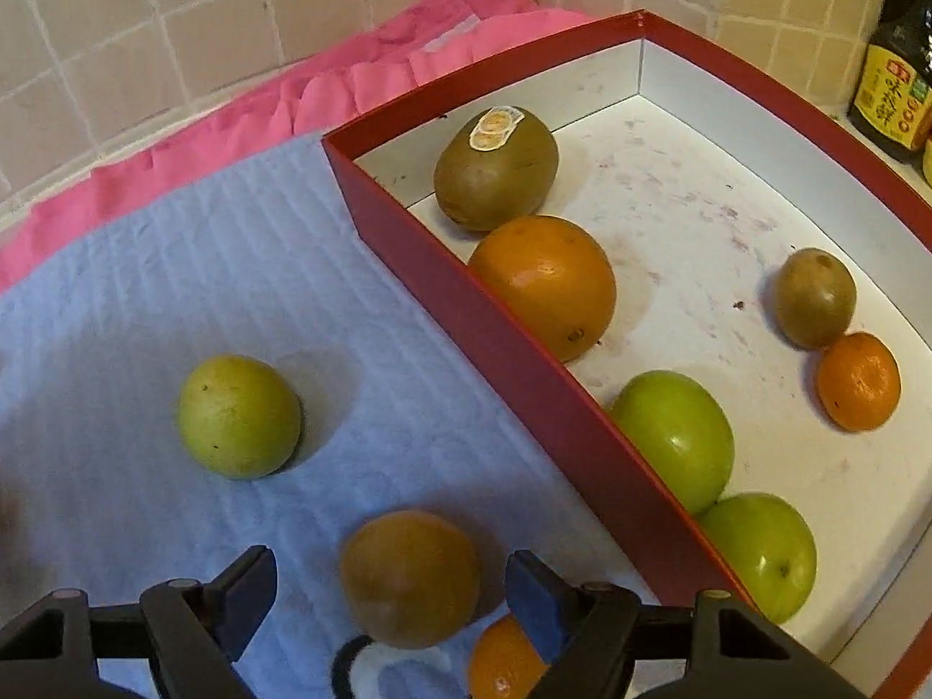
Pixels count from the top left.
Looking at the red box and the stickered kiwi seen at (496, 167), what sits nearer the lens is the red box.
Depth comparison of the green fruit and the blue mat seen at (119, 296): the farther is the blue mat.
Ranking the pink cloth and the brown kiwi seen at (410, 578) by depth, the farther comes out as the pink cloth.
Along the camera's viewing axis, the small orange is 0.141 meters out.
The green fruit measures 0.048 meters across.
